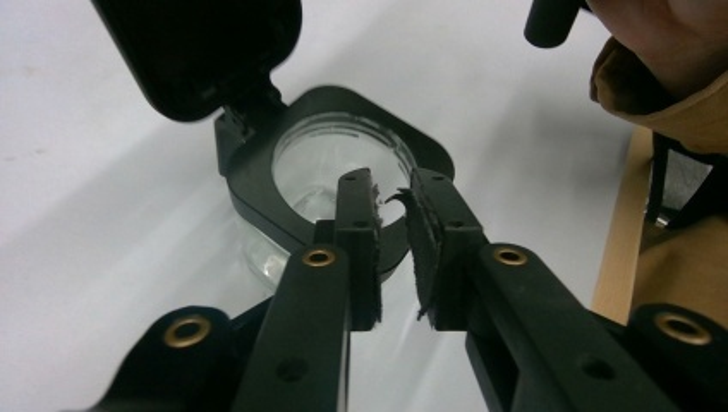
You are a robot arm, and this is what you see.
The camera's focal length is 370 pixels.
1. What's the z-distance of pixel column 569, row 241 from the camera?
25.0 cm
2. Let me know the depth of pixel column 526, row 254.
7.5 cm
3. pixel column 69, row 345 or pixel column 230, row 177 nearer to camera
Pixel column 230, row 177
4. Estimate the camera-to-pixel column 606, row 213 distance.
26.9 cm
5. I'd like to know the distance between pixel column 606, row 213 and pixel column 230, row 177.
26.3 cm
